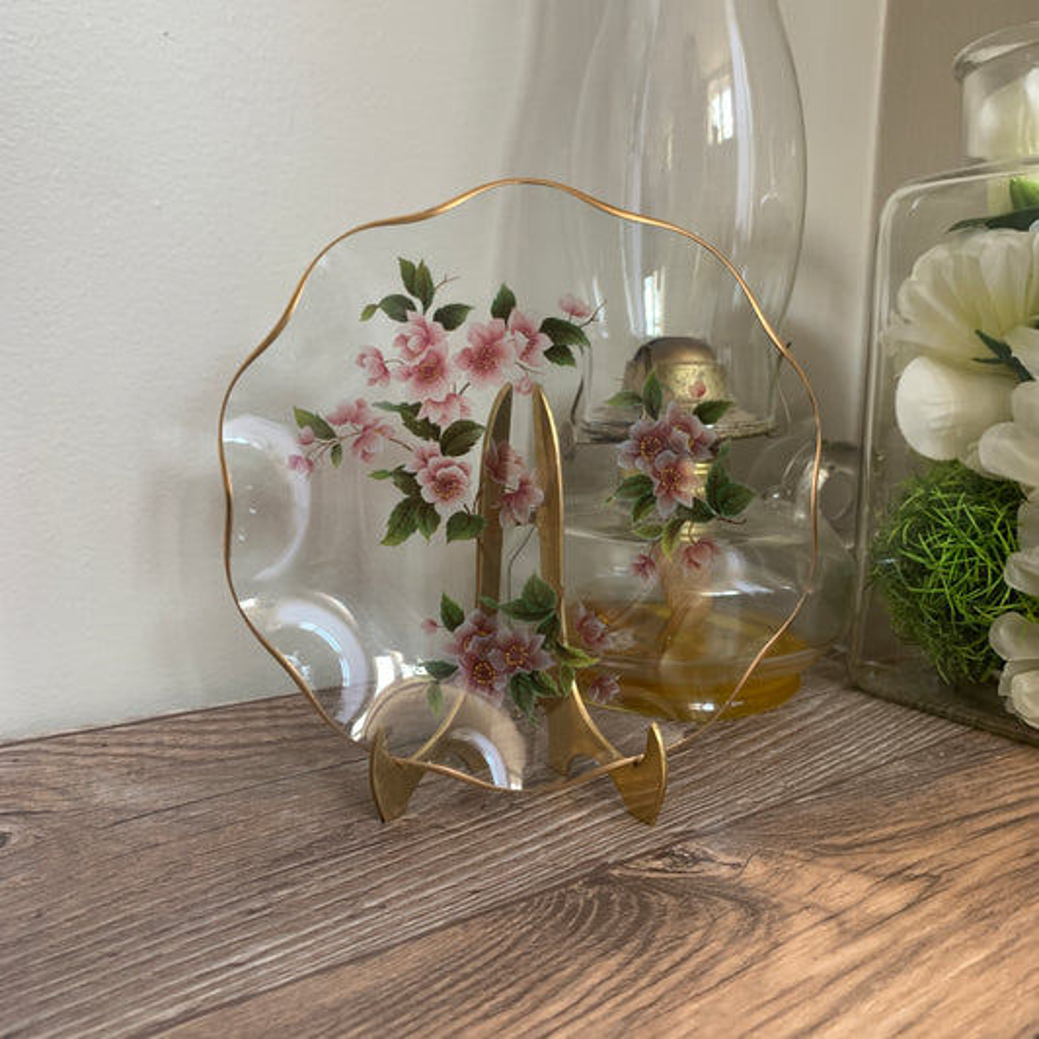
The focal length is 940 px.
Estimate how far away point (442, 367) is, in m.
0.436
